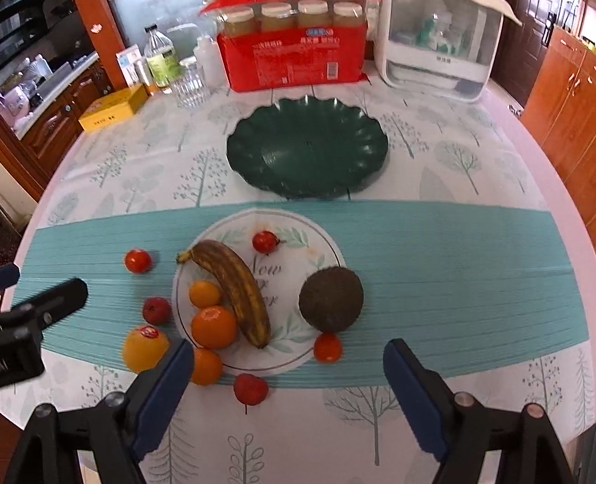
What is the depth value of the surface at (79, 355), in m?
I'd say 0.262 m.
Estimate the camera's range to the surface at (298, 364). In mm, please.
About 258 mm from the camera.
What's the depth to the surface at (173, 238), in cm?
34.6 cm or so.
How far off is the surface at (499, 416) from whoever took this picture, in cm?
The camera is 5.8 cm from the surface at (499, 416).
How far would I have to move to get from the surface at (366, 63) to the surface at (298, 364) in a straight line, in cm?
They're about 70.4 cm apart.
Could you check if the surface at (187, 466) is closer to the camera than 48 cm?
Yes.
